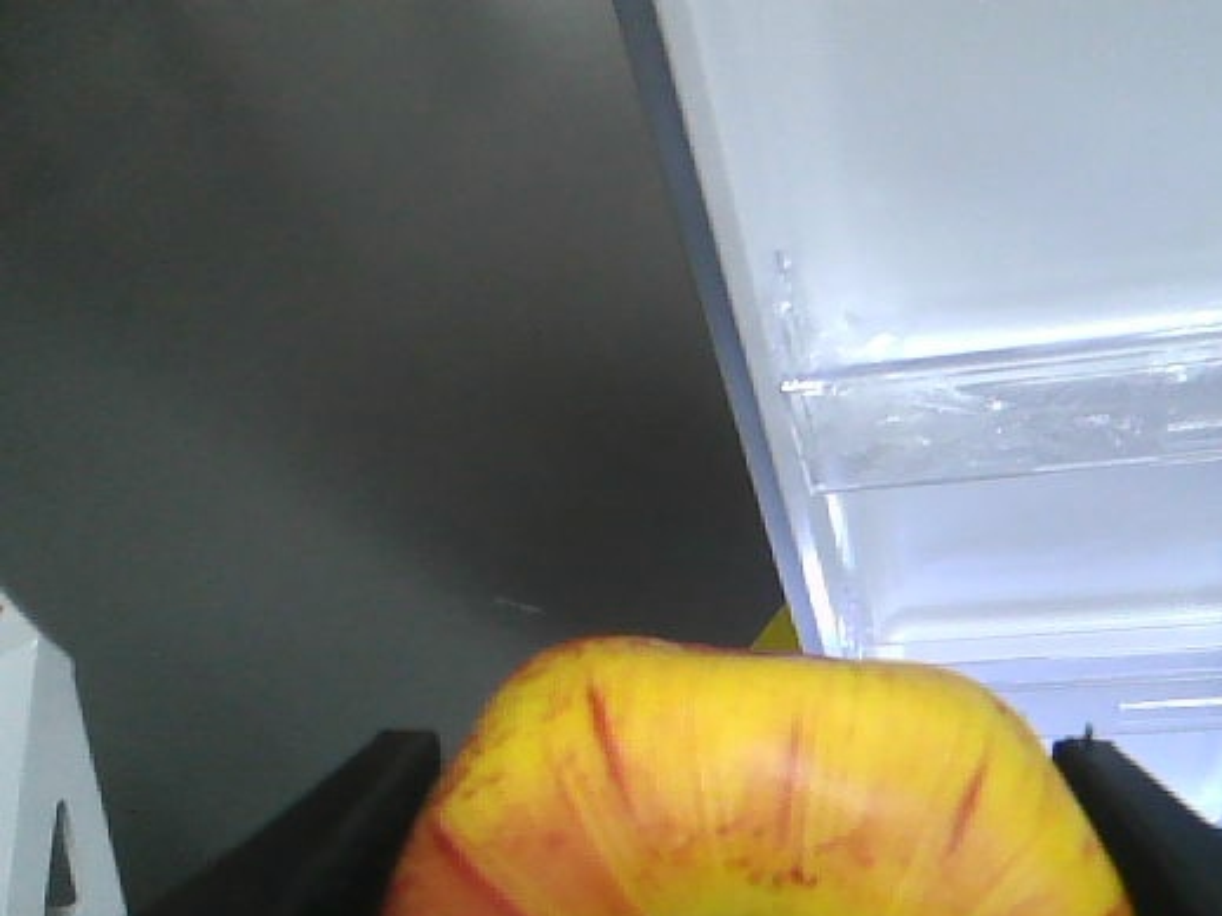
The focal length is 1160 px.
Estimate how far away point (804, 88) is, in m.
0.46
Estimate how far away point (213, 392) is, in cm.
171.6
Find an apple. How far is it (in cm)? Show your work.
Pixel: (714, 888)
Edge pixels: (394, 884), (1119, 884)
Apparent size = 1119 - 394 = 725 px
Actual size: about 5.9 cm
Distance = focal length * actual size / apparent size = 1160 * 5.9 / 725 = 9.4 cm
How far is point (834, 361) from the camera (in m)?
0.56
